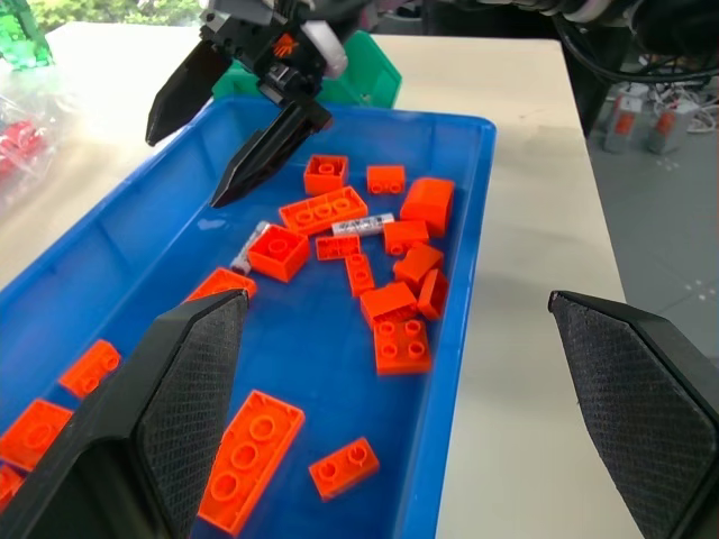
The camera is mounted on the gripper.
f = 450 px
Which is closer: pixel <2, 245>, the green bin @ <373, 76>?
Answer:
Pixel <2, 245>
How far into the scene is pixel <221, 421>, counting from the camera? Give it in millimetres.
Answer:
Approx. 84 mm
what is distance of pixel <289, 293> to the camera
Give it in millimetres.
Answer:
Approx. 277 mm
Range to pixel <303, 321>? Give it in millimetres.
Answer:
Approx. 261 mm
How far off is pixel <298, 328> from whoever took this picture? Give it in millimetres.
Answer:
Approx. 258 mm
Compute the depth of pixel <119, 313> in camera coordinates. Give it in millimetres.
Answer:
Approx. 272 mm
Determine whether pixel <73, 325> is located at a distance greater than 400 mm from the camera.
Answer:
Nope
